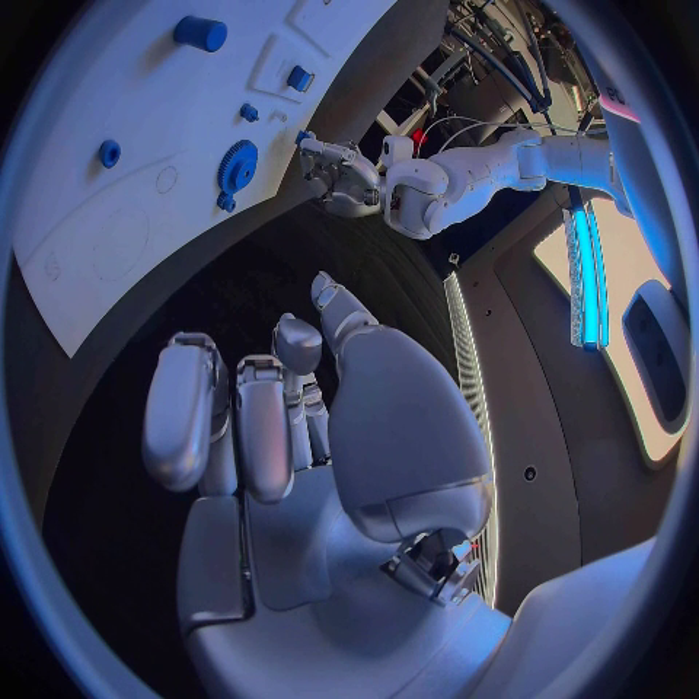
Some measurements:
What's the range from the camera to the gear at <236, 163> in meters? Reply in plain English.
That's 0.173 meters.
What's the spatial distance between the spot at <203, 238> and the gear at <236, 163> in meters? Reply in plain English.
I'd say 0.117 meters.
Please report the distance between the lens and the spot at <479, 289>. I need it in meters. Reply in plain English.
It's roughly 2.037 meters from the lens.
Need depth of the spot at <203, 238> from the camera. I need it in meters. Reply in plain English.
That's 0.238 meters.
Say whether the spot at <498, 230> sits closer to the lens than the spot at <503, 401> does.
no
Depth order question: does the spot at <508, 437> come after the spot at <187, 259> going away from the camera?
yes
Please report the distance between the lens and the spot at <428, 254>. I need it in meters. Reply in plain English.
It's roughly 2.452 meters from the lens.
